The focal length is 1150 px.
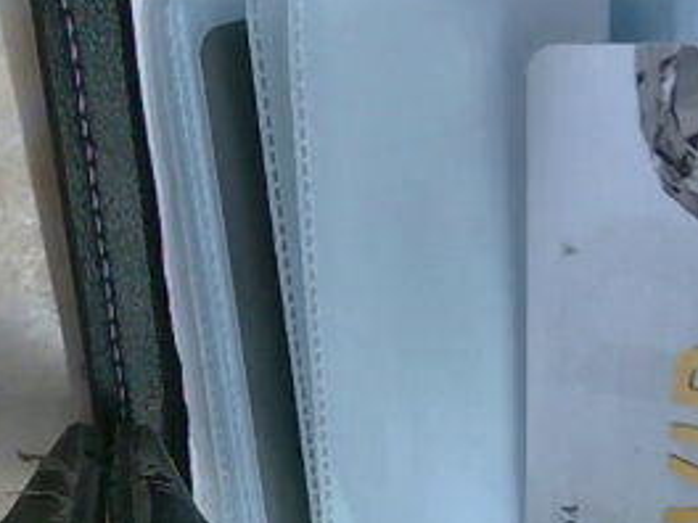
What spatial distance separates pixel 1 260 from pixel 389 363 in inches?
2.06

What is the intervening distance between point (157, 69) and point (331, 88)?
2.1 cm

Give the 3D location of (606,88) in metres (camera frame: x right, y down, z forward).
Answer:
(0.029, -0.020, 0.142)

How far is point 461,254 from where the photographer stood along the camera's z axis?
0.512ft

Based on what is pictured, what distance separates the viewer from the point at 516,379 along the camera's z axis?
0.538ft

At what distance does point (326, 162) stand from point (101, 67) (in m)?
0.030

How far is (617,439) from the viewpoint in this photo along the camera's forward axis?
157 millimetres

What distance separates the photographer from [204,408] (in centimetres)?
14.7

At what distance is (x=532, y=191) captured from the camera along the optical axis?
0.151 metres

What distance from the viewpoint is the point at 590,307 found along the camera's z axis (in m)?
0.153

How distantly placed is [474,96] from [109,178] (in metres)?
0.048

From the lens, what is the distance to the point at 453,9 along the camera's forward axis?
0.150 m

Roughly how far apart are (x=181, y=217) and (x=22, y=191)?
2.0 centimetres

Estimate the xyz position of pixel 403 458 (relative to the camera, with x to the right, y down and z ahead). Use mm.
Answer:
(7, 26, 157)

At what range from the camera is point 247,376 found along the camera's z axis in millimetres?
148

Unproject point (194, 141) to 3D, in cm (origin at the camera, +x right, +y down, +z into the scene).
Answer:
(-1.9, -1.5, 13.9)

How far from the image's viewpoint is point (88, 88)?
0.132 metres
